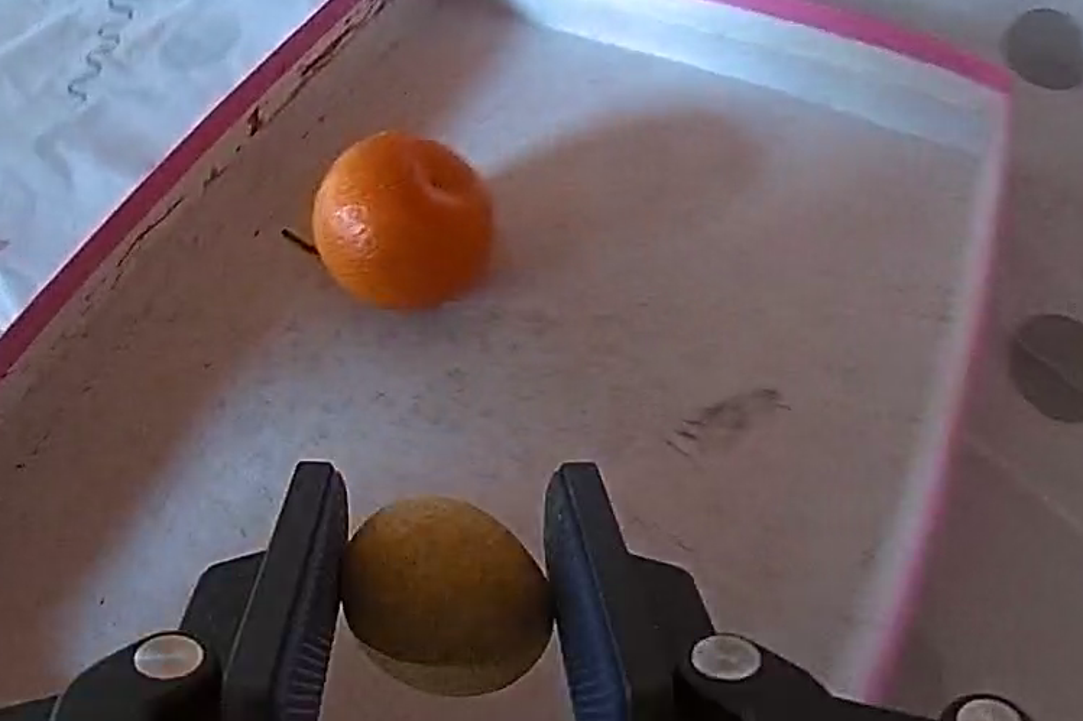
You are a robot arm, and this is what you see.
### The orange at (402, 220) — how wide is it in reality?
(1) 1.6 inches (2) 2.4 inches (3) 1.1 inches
(1) 1.6 inches

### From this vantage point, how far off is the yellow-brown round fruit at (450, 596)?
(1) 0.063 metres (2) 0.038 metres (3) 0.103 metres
(3) 0.103 metres

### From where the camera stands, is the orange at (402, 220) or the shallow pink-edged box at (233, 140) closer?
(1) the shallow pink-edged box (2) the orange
(2) the orange

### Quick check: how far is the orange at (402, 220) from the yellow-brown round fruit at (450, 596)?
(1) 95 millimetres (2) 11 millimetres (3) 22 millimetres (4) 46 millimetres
(1) 95 millimetres

